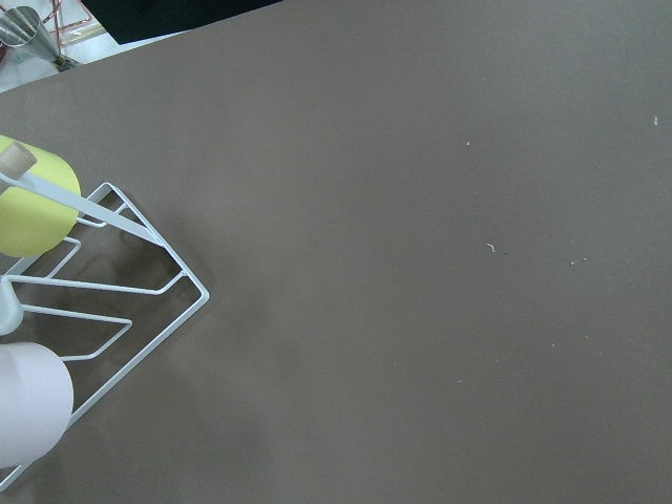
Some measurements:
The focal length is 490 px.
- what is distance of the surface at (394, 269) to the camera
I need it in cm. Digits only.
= 38.1
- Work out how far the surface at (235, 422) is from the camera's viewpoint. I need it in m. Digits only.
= 0.371
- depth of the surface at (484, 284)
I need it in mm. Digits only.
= 372
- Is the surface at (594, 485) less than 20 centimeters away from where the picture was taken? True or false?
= false
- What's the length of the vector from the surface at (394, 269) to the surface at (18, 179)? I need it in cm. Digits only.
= 25.1
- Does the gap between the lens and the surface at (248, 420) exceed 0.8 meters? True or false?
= false
